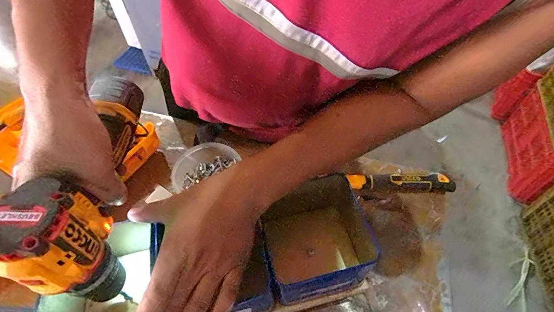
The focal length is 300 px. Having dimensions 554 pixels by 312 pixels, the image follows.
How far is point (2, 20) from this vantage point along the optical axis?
2.024m

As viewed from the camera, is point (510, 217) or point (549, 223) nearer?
point (549, 223)

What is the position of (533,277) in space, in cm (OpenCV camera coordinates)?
(105.4, 49.7, 122.7)

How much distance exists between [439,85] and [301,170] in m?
0.168

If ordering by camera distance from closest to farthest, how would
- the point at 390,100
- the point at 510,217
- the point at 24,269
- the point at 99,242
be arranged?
the point at 24,269 → the point at 99,242 → the point at 390,100 → the point at 510,217

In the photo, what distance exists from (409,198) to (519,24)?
1.218 feet

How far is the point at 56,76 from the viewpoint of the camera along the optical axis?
23.0cm

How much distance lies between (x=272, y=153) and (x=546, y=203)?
1.562 metres

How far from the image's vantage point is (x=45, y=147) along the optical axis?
0.238m

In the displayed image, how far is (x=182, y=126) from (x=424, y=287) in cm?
54.7

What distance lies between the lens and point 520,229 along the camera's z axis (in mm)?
1355

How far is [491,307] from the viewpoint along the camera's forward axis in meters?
1.198

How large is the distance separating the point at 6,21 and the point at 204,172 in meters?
2.475

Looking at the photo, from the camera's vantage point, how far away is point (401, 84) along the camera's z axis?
12.76 inches

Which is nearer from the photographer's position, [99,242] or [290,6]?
[290,6]

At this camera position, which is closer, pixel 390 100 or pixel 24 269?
pixel 24 269

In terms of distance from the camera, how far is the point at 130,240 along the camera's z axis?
1.303 feet

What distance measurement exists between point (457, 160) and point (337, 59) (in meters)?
1.625

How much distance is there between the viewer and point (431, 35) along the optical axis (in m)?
0.227

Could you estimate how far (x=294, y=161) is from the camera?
0.336 meters

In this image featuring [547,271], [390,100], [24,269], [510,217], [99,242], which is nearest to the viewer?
[24,269]

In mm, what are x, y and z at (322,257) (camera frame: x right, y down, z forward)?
(59, 131, 385)

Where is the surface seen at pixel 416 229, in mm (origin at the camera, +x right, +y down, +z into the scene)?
(241, 126, 515)
